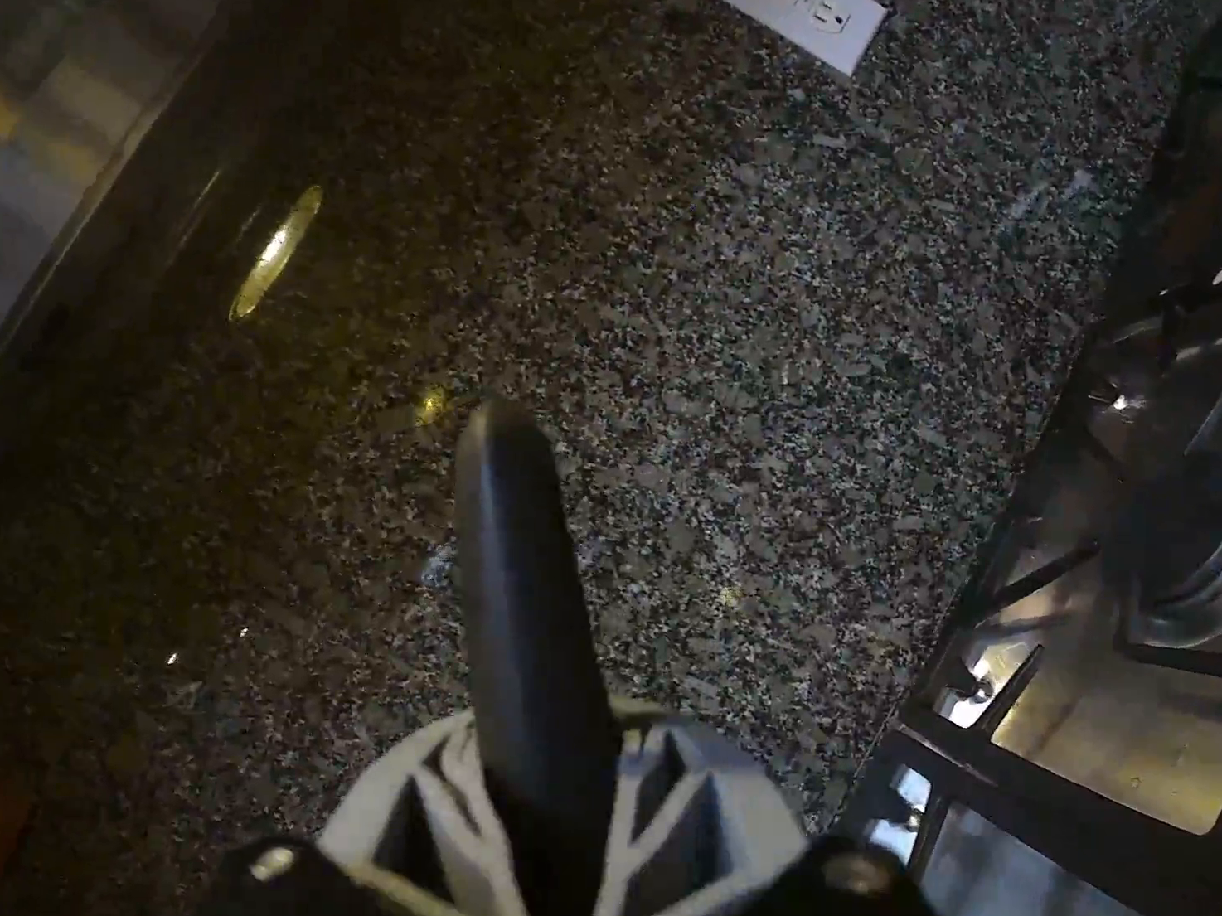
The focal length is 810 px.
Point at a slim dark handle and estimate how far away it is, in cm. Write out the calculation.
Pixel: (547, 733)
Opposite edges: (472, 699), (598, 668)
Apparent size = √((598 − 472)² + (699 − 668)²) = 130 px
True size ≈ 1.7 cm
Distance from the camera = focal length × true size ÷ apparent size = 810 × 1.7 ÷ 130 = 10.6 cm
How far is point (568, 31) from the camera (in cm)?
54.9
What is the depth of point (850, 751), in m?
0.527
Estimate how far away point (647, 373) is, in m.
0.536
